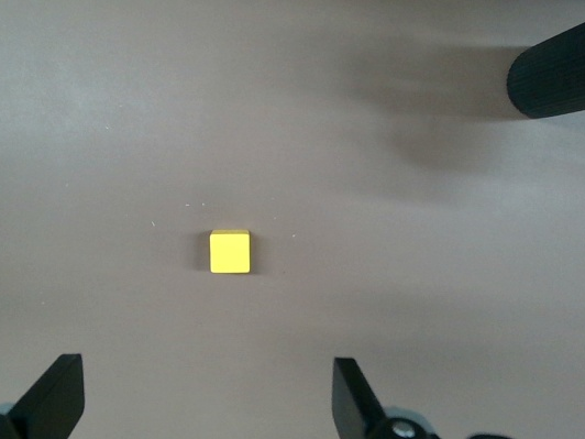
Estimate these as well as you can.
From the image, the width of the yellow block is estimated at 4.9 centimeters.
Relative to the camera, the yellow block sits at a depth of 54.1 centimeters.
